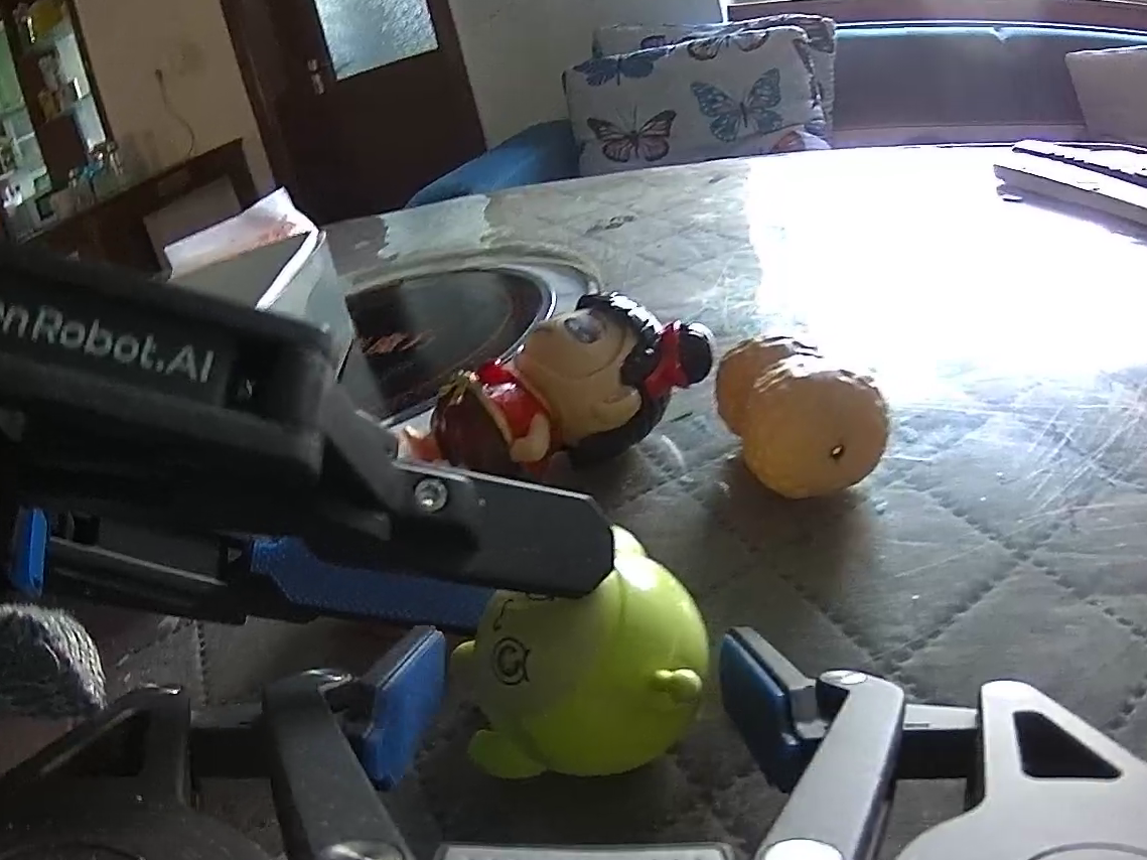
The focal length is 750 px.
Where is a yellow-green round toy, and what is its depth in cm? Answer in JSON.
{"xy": [584, 688], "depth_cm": 12.3}
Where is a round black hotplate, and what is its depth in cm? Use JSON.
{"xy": [422, 328], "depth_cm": 43.2}
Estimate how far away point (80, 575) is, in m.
0.130
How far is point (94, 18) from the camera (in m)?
2.141
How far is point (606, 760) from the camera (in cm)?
12.7
